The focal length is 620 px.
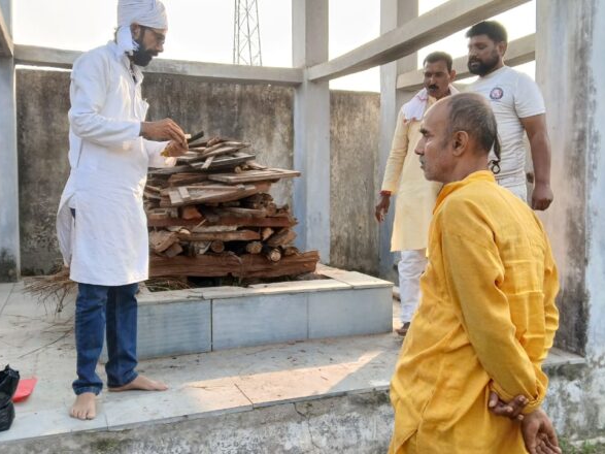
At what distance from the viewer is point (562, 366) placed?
3.95 m

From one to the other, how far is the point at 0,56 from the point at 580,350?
6391 millimetres

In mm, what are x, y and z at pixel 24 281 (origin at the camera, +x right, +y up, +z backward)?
(-3202, -623, -7205)

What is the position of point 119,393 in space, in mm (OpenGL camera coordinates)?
(-1011, -918, -3445)

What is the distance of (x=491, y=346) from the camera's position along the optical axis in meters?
1.64

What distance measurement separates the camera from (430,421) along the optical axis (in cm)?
176

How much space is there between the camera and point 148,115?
27.5 ft

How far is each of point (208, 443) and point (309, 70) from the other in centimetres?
551

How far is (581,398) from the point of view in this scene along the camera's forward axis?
159 inches

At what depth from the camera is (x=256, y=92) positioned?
895 cm

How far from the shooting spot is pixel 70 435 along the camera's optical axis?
9.61 feet

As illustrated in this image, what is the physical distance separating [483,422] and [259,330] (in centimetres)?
300

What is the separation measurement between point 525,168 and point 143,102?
260cm

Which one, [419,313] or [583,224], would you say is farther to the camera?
[583,224]

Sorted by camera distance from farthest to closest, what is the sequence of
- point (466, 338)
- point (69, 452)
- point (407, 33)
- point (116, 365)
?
point (407, 33) → point (116, 365) → point (69, 452) → point (466, 338)

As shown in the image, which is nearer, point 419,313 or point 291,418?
point 419,313

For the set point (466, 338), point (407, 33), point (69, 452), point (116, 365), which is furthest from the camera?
point (407, 33)

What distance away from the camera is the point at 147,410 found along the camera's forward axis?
3.21m

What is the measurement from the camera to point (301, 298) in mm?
4735

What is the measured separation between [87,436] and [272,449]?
956 millimetres

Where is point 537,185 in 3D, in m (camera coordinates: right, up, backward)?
(1.43, 0.25, -3.77)

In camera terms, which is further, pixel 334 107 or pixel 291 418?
pixel 334 107

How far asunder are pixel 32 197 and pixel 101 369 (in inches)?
180
